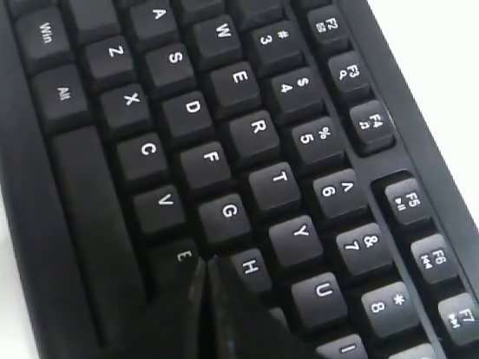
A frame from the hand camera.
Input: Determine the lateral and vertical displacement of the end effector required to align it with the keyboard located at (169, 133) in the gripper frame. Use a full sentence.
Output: In the end effector's frame, pointing the fingers straight at the keyboard located at (169, 133) calls for a shift of 1.2 centimetres to the left and 4.1 centimetres up.
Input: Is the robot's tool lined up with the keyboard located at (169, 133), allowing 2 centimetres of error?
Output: no
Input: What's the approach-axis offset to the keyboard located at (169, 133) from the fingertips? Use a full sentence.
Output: The forward offset of the keyboard located at (169, 133) from the gripper's fingertips along the gripper's axis is 4.0 centimetres.
